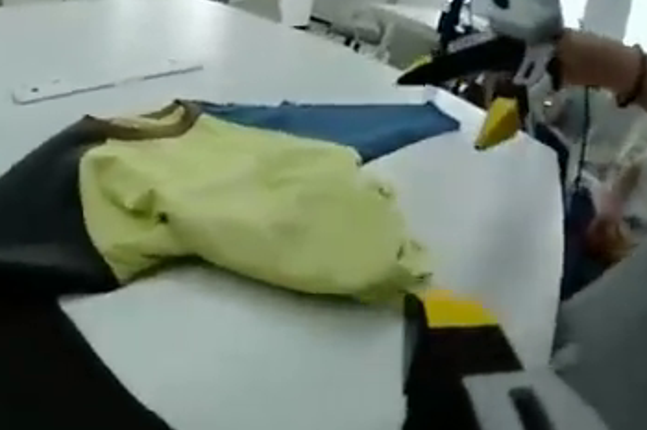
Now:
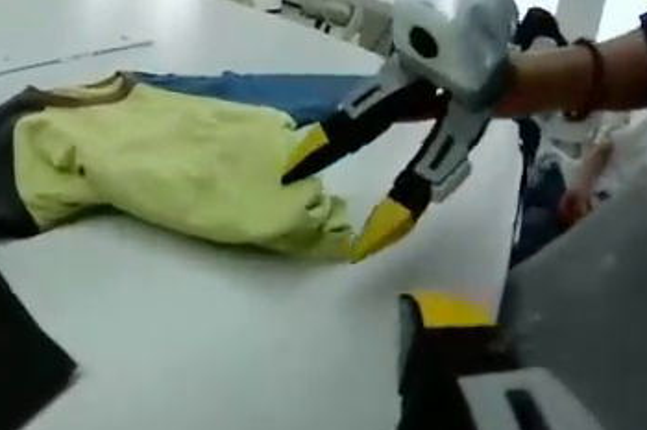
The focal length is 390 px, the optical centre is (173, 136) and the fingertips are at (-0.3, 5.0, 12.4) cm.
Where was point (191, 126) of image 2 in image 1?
[269, 166]
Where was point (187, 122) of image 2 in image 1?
[264, 162]
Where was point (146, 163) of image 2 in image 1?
[231, 209]
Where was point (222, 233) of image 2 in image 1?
[313, 285]
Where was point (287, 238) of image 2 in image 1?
[377, 289]
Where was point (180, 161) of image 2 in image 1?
[265, 206]
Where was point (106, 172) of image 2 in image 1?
[189, 219]
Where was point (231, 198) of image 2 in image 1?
[321, 247]
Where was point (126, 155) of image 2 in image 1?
[208, 200]
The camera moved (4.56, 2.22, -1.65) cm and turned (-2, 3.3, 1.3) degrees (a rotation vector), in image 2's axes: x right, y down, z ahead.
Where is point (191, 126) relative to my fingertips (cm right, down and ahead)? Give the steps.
Same point in image 1: (269, 166)
Lens distortion: small
Without the rotation = (269, 166) rotated by (2, -3.3, -1.3) degrees = (246, 150)
Parallax in x = 246 - 191 = 55 px
Pixels from centre = 246 - 173 = 73 px
Depth = (focal length * move right - pixels from centre * move ahead) / parallax = (390 * 4.56 - 73 * (-1.65)) / 55 = (1778.4 - (-120.45)) / 55 = 1898.85 / 55 = 34.5 cm
Right of the camera = (x - centre x) * depth / focal length = (191 - 173) * 34.5 / 390 = 1.6 cm
Down from the camera = (y - centre y) * depth / focal length = (126 - 136) * 34.5 / 390 = -0.9 cm
Offset = (right, down, depth) - fingertips = (1.6, -0.9, 34.5) - (-0.3, 5.0, 12.4) = (1.9, -5.9, 22.1) cm
Between the fingers? no
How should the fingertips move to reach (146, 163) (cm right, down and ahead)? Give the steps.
Same point in image 1: (231, 209)
Lens distortion: small
Without the rotation = (231, 209) rotated by (2, -3.3, -1.3) degrees = (209, 193)
Parallax in x = 209 - 146 = 63 px
Pixels from centre = 209 - 173 = 36 px
Depth = (focal length * move right - pixels from centre * move ahead) / parallax = (390 * 4.56 - 36 * (-1.65)) / 63 = (1778.4 - (-59.4)) / 63 = 1837.8 / 63 = 29.2 cm
Right of the camera = (x - centre x) * depth / focal length = (146 - 173) * 29.2 / 390 = -2.0 cm
Down from the camera = (y - centre y) * depth / focal length = (163 - 136) * 29.2 / 390 = 2.0 cm
Offset = (right, down, depth) - fingertips = (-2.0, 2.0, 29.2) - (-0.3, 5.0, 12.4) = (-1.7, -3.0, 16.8) cm
Between the fingers? no
